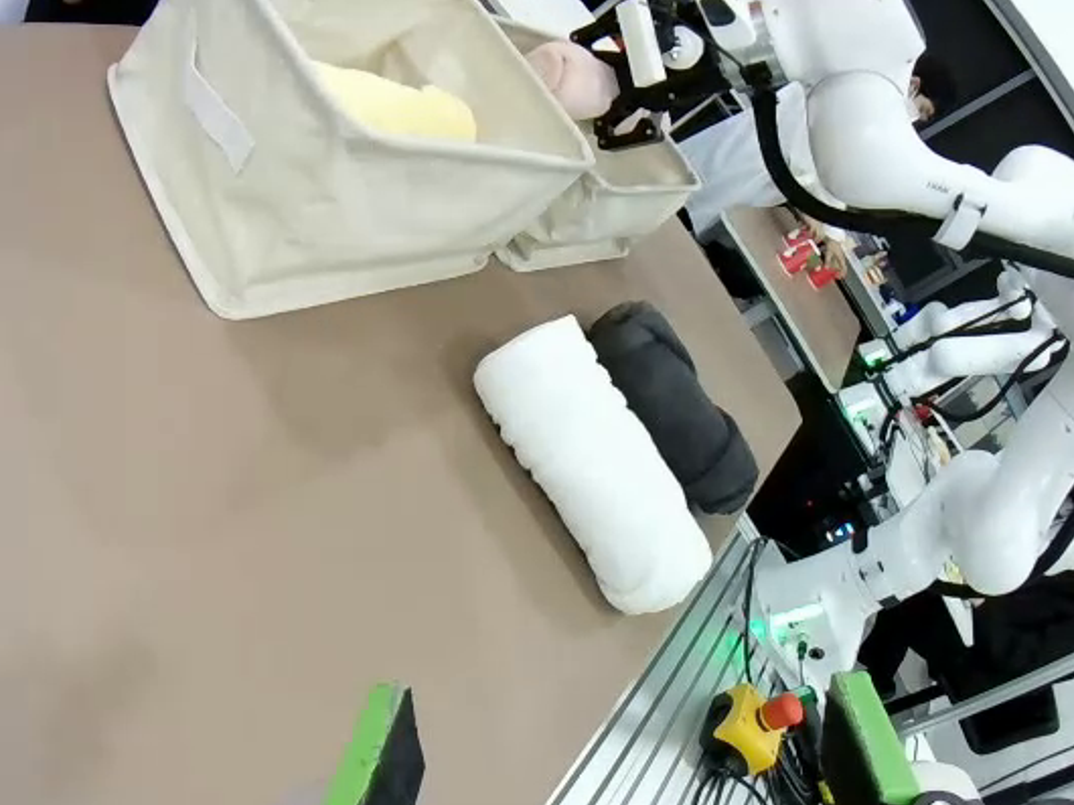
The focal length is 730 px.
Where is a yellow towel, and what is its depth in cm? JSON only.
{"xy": [394, 108], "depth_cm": 45.0}
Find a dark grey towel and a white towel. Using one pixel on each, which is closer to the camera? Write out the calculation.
Dark grey towel: pixel (645, 359), depth ≈ 62.8 cm
White towel: pixel (556, 406), depth ≈ 47.9 cm
Depths: 47.9 < 62.8
Closer to the camera: white towel
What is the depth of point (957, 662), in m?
2.32
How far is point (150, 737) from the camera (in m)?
0.24
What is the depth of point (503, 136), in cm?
54.0
